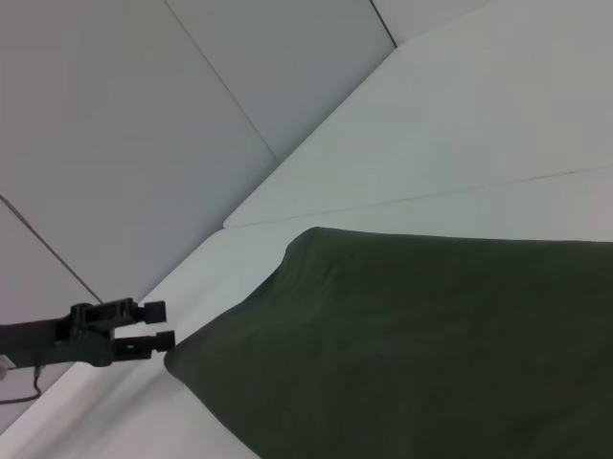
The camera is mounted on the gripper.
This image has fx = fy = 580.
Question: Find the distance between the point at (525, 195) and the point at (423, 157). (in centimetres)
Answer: About 21.0 cm

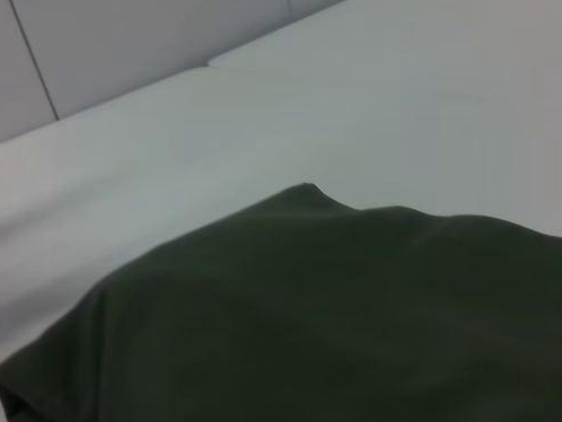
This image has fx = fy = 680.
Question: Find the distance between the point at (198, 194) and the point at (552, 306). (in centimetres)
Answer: About 29.2 cm

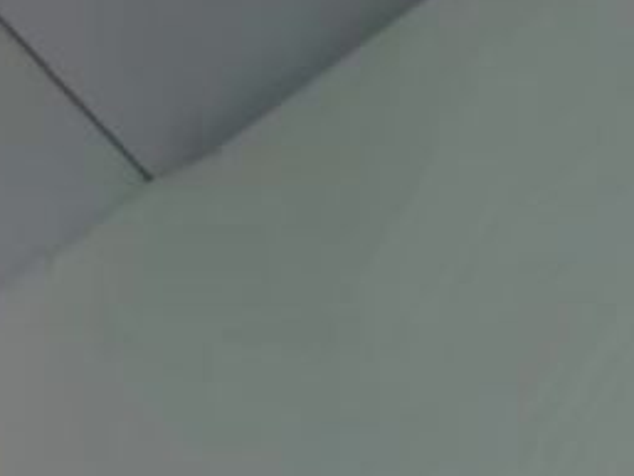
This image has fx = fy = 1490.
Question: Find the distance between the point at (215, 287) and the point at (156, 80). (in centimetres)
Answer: About 21.2 cm

